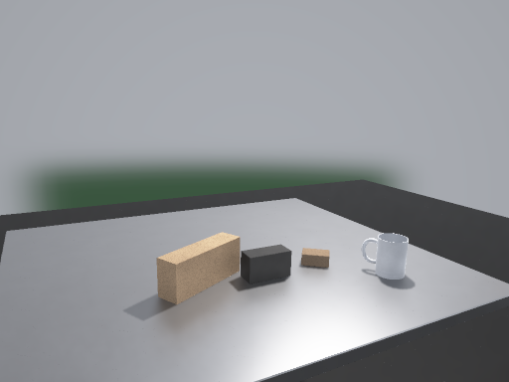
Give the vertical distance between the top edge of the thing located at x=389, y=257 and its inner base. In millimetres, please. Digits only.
90

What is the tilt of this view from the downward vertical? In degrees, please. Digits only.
77

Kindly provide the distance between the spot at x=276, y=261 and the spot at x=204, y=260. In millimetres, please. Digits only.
182

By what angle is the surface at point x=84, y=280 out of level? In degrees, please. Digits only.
0

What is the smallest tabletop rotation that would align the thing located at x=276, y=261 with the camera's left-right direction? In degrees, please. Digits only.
27

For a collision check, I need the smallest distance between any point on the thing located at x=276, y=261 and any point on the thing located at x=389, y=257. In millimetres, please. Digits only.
199

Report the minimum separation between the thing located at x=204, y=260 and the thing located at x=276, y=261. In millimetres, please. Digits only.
20

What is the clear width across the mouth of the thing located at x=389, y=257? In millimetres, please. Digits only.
71

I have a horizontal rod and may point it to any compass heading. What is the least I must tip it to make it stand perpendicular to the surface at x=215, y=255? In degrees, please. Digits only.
0

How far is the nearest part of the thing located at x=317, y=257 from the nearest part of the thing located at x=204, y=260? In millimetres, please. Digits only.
167

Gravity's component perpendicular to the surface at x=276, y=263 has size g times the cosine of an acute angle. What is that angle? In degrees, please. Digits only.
90

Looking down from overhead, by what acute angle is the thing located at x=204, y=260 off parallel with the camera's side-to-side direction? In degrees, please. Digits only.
55

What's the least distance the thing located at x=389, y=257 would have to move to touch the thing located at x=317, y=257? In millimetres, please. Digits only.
83

